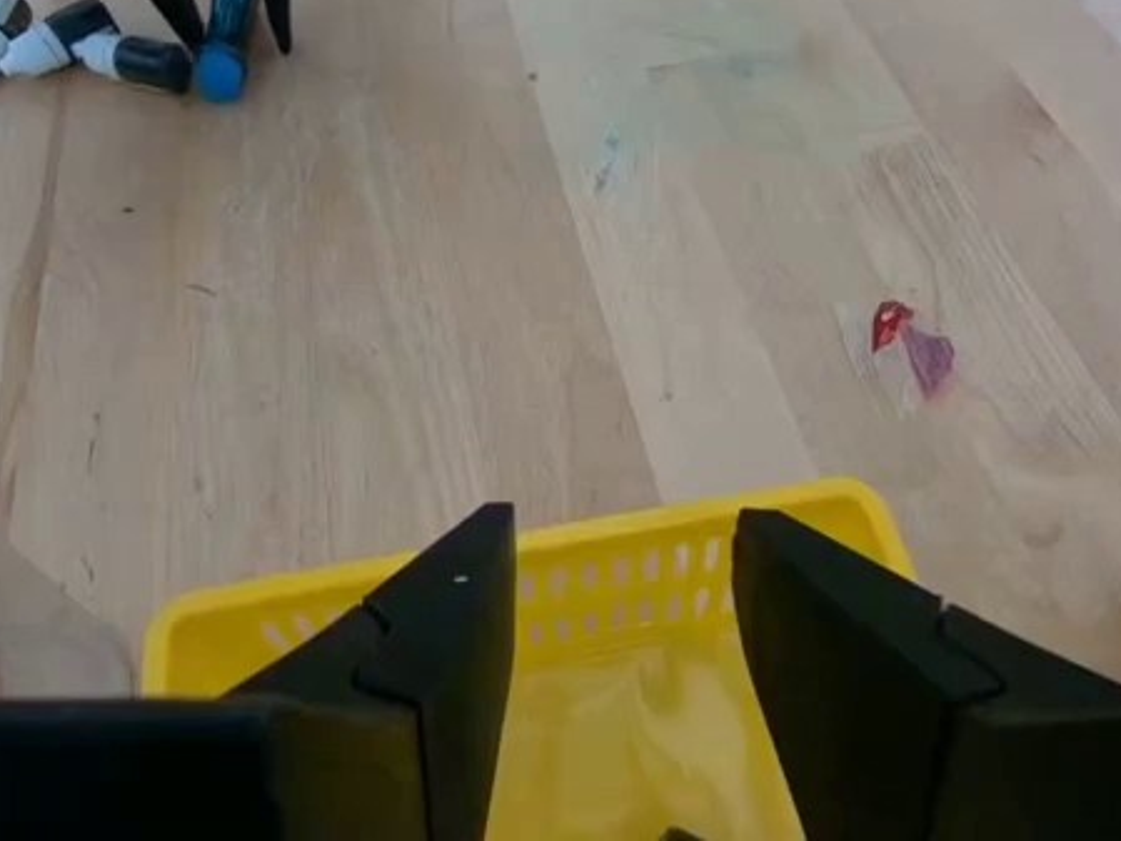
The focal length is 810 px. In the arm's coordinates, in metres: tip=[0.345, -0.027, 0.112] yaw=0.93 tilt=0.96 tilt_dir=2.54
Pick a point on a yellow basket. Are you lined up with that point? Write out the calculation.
Yellow basket: at (565, 605)
Spot straight below the gripper: (613, 721)
Error right in the image ~ -0.010 m
Error up in the image ~ 0.020 m
Image right, in the arm's axes = (cos(yaw), sin(yaw)) = (cos(0.93), sin(0.93)) = (0.598, 0.802)
Image up, in the arm's axes = (-sin(yaw), cos(yaw)) = (-0.802, 0.598)
Move = error right * image right + error up * image up = -0.010 * (0.598, 0.802) + 0.020 * (-0.802, 0.598) = (-0.022, 0.004) m
Goal = tip + move = (0.345, -0.027) + (-0.022, 0.004) = (0.323, -0.023) m
Distance to move = sqrt((-0.022)**2 + 0.004**2) = 0.022 m
Lined up (within 0.02 m)? 0.022 >= 0.02, so no
